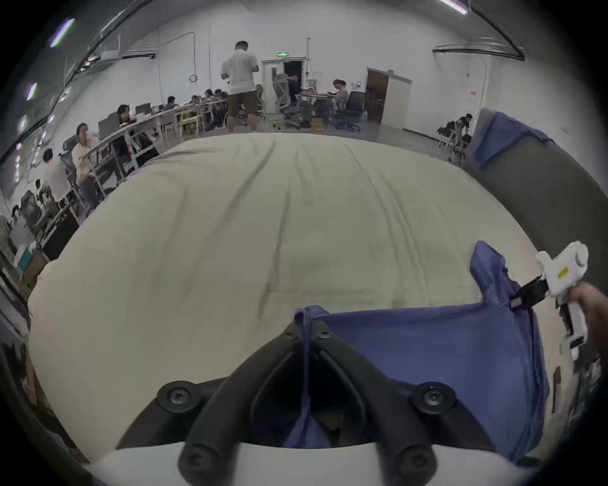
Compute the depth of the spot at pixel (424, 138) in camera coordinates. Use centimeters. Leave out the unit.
502.6

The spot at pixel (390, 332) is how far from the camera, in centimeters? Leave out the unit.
16.9

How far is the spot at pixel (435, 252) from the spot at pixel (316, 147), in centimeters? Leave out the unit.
62.2

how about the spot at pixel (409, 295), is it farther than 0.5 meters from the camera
No

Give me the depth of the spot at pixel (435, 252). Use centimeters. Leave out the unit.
31.2

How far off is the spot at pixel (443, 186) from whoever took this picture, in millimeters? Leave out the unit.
568

